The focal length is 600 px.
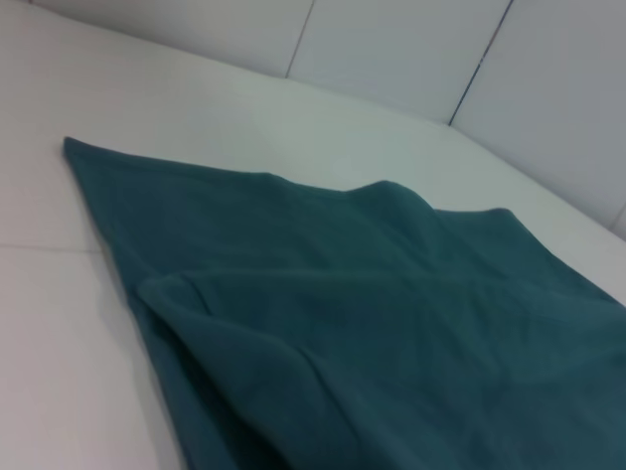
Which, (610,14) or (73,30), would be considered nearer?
(73,30)

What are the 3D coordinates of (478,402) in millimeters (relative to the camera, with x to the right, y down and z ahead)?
(97, 99, 359)

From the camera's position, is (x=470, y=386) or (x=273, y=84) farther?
(x=273, y=84)

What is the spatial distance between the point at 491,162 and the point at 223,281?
78.9 cm

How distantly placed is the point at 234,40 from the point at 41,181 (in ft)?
1.941

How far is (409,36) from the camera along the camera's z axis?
42.06 inches

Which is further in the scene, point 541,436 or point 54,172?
point 54,172

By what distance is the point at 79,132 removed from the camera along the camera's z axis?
495 millimetres

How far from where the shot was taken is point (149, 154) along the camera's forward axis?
0.509 m

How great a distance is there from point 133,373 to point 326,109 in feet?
2.260

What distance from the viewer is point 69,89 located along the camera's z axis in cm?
57.3

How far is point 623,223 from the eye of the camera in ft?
3.117

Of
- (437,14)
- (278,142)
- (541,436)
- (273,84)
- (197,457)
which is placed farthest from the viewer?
(437,14)

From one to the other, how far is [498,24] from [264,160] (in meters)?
0.734

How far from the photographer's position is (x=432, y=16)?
106.7 centimetres

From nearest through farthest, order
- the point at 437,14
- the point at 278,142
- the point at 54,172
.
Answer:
the point at 54,172 → the point at 278,142 → the point at 437,14

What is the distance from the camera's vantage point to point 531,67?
109.2cm

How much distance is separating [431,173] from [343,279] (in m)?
0.432

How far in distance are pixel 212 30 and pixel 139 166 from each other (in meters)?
0.497

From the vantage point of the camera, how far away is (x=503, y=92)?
1.135m

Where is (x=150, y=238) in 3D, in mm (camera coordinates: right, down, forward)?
(-103, 3, 385)

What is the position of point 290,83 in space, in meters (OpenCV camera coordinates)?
(-0.036, -0.244, 0.978)

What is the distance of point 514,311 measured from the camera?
0.497m
